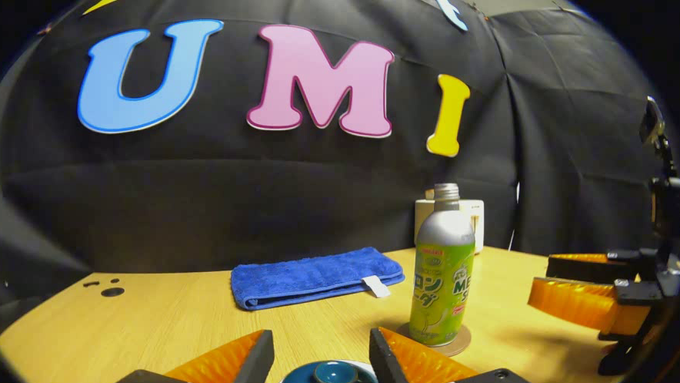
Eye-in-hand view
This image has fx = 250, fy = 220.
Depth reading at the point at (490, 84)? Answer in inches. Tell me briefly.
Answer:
29.0 inches.
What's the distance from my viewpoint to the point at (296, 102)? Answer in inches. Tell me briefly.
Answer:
19.9 inches.
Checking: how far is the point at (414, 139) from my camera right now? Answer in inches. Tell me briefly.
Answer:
Somewhere near 26.5 inches.
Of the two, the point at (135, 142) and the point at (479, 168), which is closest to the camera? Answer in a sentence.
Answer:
The closer one is the point at (135, 142).
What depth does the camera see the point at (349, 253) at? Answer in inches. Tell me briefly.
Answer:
Approximately 24.6 inches.
